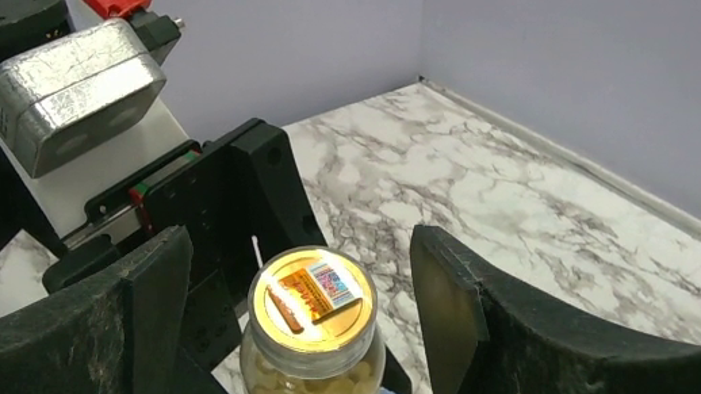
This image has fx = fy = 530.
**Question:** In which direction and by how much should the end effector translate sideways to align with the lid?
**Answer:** 0.003 m right

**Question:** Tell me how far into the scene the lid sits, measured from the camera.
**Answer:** 0.162 m

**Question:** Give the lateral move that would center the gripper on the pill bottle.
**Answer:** 0.003 m right

